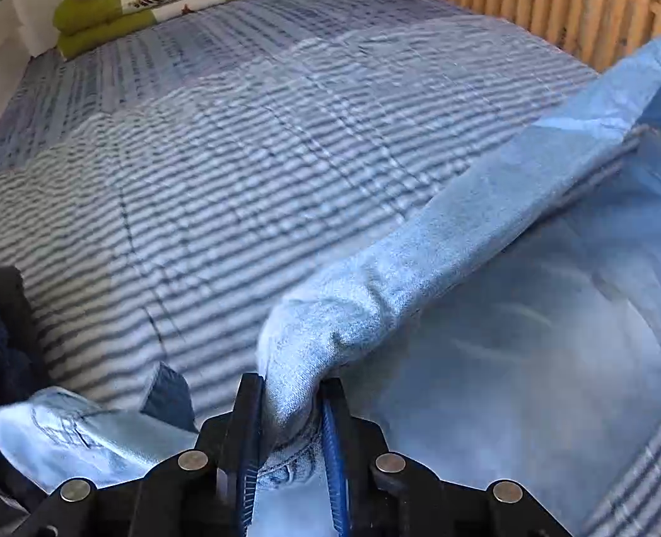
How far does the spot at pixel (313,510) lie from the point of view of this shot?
Approximately 0.25 metres
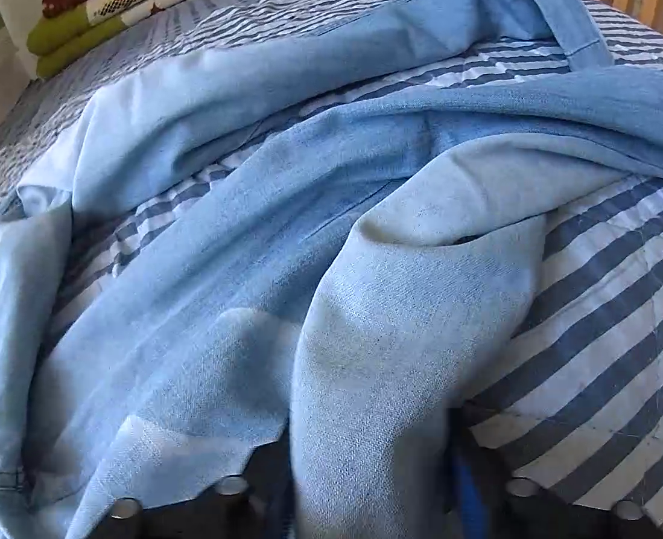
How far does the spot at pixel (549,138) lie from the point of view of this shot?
Approximately 0.14 metres
